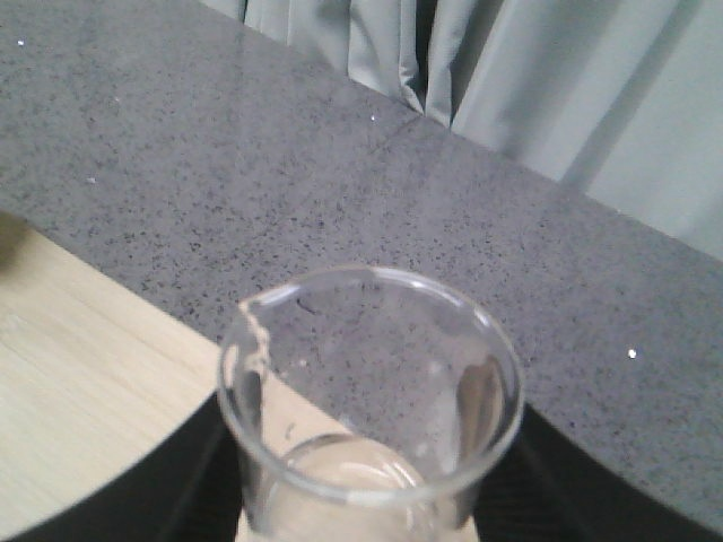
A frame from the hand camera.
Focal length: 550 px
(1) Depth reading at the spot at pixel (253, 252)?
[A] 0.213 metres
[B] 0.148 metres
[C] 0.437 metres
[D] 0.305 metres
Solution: D
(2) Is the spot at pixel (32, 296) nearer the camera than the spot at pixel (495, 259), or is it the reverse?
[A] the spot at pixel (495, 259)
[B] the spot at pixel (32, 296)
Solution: B
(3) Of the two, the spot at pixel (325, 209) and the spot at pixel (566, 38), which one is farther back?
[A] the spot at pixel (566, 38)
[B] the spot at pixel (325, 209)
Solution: A
